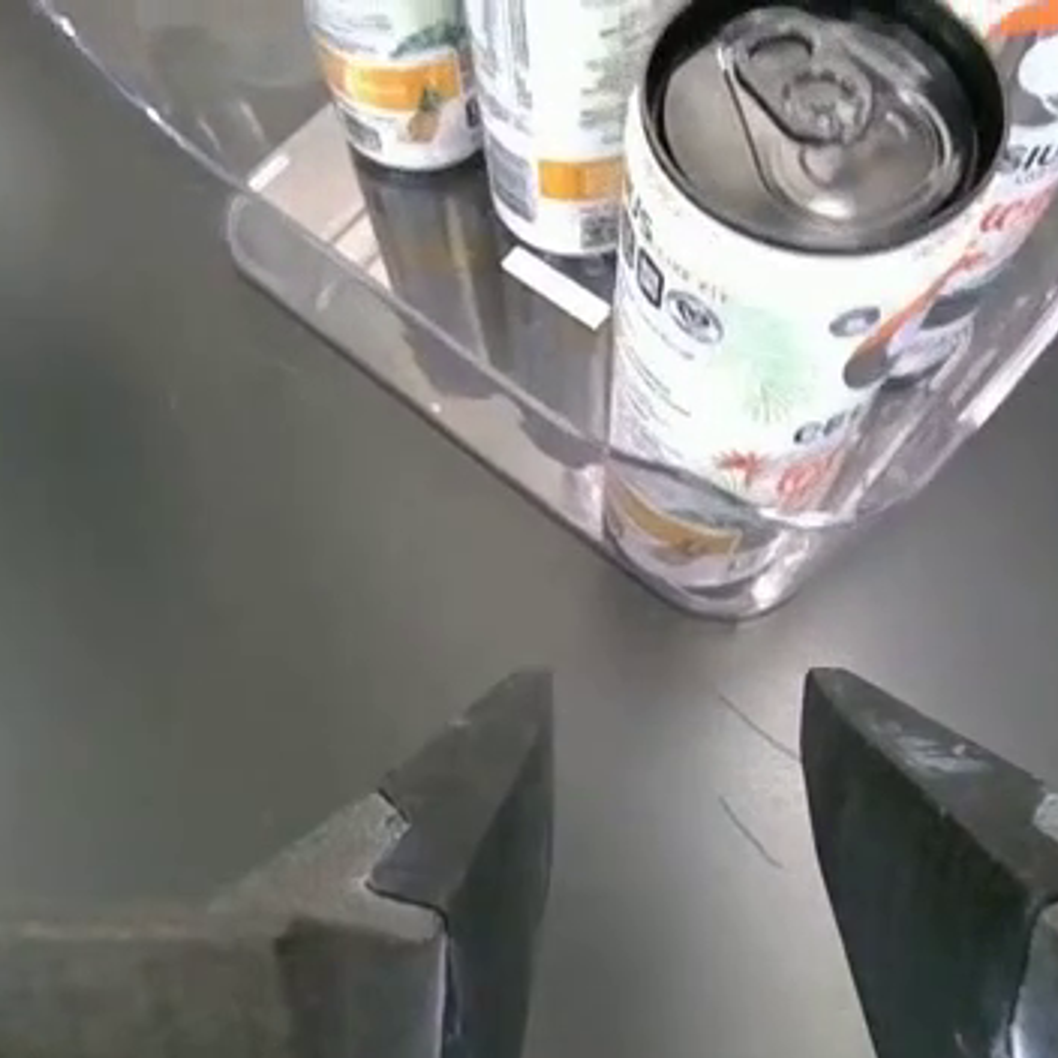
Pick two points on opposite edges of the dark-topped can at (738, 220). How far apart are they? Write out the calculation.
Physical size: about 5.1 cm
Edges: (629, 184), (939, 287)
Apparent size = sqrt((939 - 629)^2 + (287 - 184)^2) = 327 px
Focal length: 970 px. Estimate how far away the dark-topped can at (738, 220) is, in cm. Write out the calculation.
Distance = focal length * physical size / apparent size = 970 * 5.1 / 327 = 15.1 cm
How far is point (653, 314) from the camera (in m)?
0.169
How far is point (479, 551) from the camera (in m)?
0.293
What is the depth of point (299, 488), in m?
0.301
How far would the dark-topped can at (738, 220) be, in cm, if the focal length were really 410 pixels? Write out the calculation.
Distance = focal length * physical size / apparent size = 410 * 5.1 / 327 = 6.4 cm
